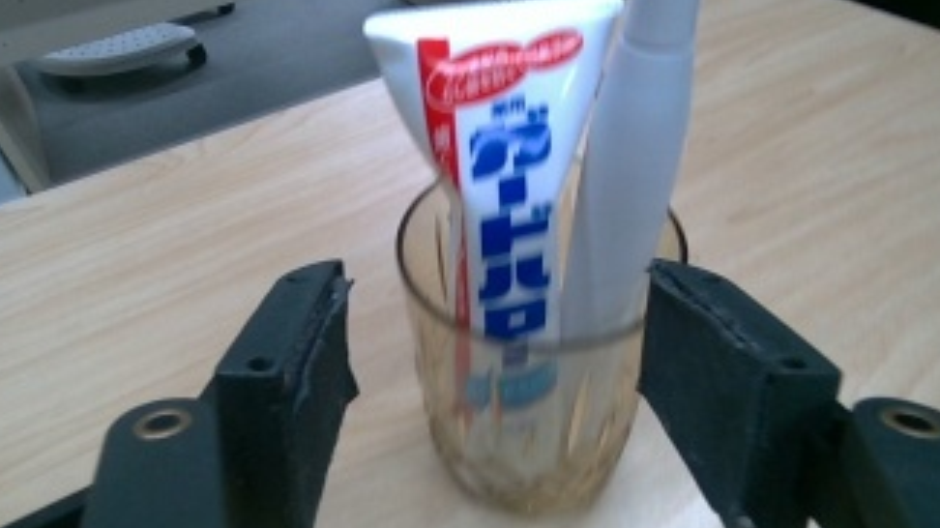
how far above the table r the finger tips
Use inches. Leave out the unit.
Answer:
5.1
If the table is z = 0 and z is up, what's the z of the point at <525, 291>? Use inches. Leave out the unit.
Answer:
3.8
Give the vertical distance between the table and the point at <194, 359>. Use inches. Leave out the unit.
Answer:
0.0
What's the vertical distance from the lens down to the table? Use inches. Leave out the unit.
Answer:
8.5
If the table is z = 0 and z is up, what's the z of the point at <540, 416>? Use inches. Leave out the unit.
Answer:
2.5
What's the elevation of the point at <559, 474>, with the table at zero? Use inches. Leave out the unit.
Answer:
0.9
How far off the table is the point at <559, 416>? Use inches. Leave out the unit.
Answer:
2.4
